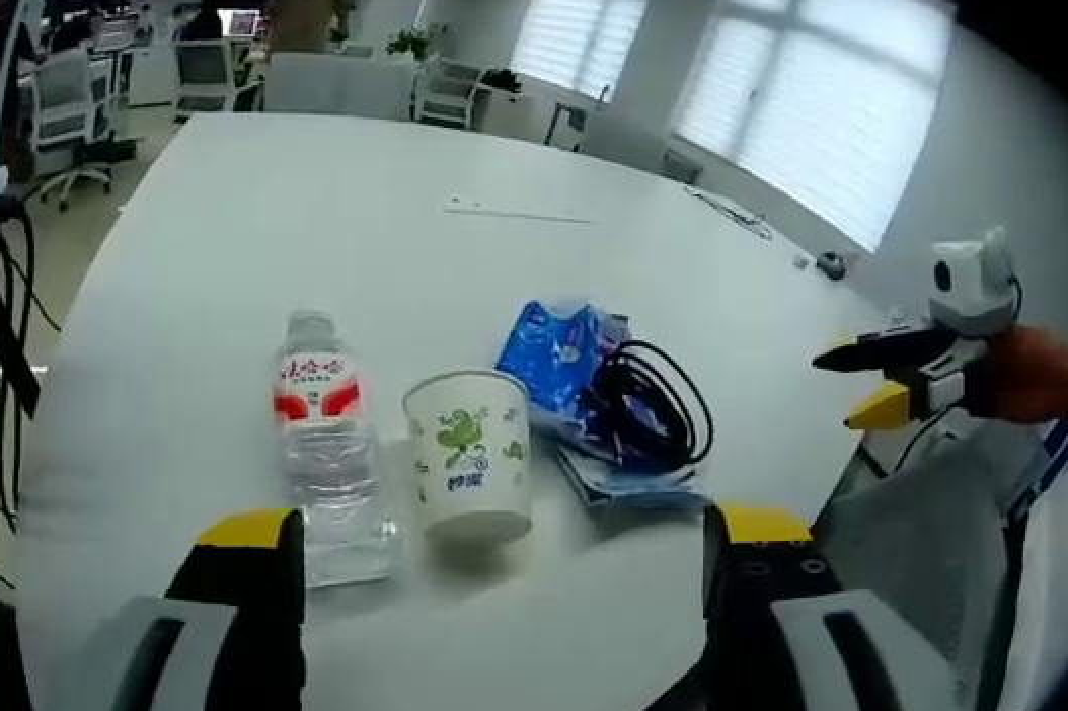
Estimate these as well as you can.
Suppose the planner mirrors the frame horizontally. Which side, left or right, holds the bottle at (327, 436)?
Right.
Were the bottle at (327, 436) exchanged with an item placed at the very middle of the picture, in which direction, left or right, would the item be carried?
Left.
